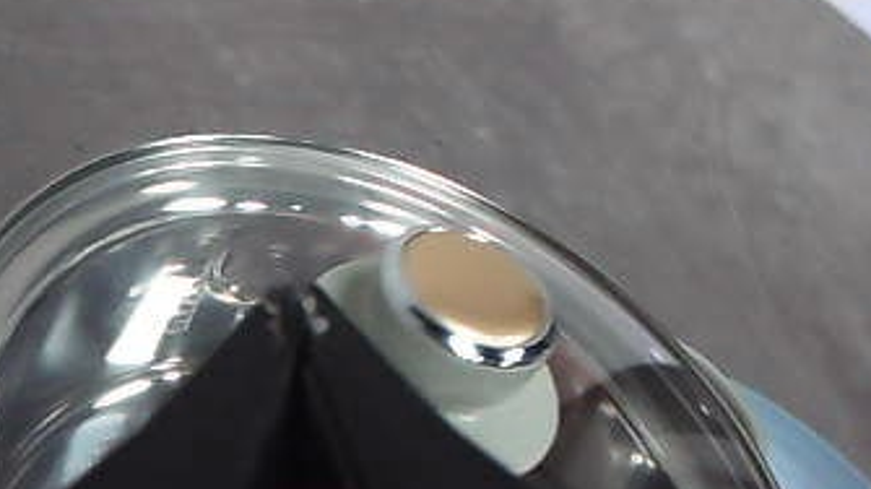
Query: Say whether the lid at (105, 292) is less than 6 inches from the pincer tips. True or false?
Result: false
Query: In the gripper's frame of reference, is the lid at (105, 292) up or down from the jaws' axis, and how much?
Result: 4.3 inches down
